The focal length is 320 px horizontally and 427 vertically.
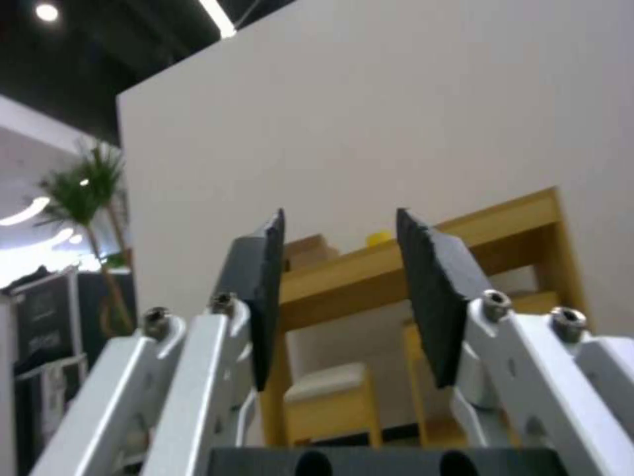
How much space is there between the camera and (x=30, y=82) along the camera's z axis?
3690mm

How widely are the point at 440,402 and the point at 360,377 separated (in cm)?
69.8

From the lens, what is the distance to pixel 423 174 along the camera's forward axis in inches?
71.77

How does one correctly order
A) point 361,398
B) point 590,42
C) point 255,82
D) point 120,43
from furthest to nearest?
point 120,43, point 255,82, point 590,42, point 361,398

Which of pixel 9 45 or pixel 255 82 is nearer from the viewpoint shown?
pixel 255 82

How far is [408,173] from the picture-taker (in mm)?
1844

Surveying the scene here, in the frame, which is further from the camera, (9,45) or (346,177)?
(9,45)

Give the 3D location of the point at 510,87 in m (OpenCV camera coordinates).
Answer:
(1.034, -0.610, 1.737)

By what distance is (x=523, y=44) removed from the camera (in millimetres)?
1729

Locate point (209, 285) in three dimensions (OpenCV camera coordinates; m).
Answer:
(-0.721, 0.233, 2.105)

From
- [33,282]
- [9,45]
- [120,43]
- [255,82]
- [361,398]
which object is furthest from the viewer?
[120,43]

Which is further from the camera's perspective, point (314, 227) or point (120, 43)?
point (120, 43)

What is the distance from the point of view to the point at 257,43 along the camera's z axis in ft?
7.003

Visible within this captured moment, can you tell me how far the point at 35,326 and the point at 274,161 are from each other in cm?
226.4

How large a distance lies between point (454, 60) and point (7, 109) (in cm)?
437.9

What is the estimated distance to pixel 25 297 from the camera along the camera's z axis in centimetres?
266.8

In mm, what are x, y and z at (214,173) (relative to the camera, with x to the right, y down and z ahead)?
(-701, -323, 2153)

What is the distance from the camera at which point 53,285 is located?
2626mm

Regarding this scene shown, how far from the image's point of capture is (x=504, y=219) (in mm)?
1343

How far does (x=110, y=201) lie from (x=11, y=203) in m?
3.325

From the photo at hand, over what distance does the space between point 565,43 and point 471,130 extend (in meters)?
0.557

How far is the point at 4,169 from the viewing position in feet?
12.552

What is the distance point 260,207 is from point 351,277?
85.0 centimetres
